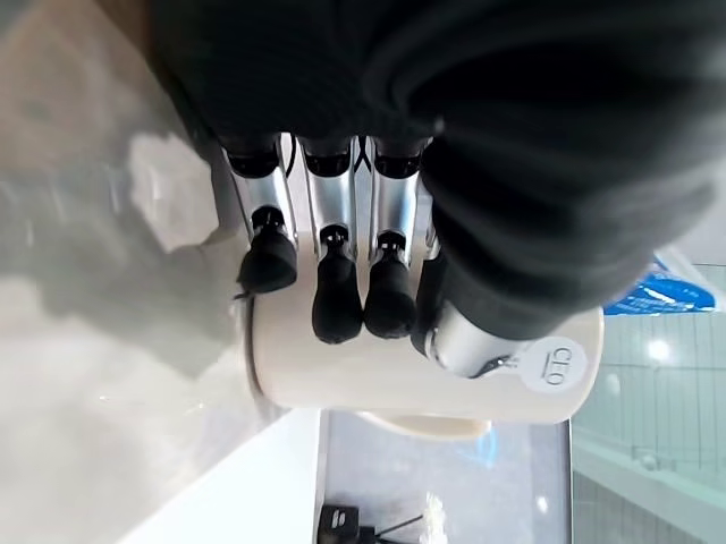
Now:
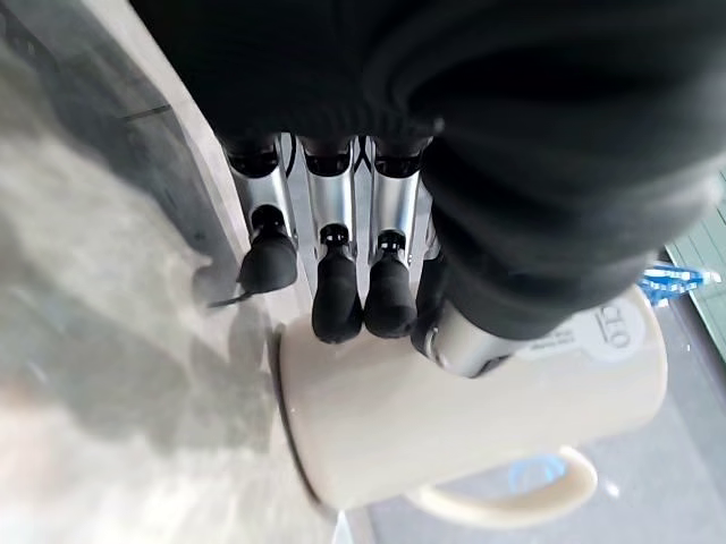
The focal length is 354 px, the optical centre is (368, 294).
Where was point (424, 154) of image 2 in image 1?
on the gripper
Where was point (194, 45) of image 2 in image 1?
on the gripper
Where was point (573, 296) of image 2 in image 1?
on the gripper
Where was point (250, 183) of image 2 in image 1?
on the gripper
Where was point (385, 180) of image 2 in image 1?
on the gripper
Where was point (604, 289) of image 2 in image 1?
on the gripper
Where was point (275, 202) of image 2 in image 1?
on the gripper
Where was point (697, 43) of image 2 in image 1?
on the gripper
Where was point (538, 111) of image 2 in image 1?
on the gripper
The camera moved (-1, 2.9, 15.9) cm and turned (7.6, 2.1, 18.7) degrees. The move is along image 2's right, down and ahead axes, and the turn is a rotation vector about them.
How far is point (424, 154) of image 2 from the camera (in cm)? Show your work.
Same point in image 1: it moves with the camera, so can't triangulate
Depth ~ 6.9 cm
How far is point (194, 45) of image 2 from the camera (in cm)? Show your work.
Same point in image 1: it moves with the camera, so can't triangulate
Depth ~ 6.2 cm
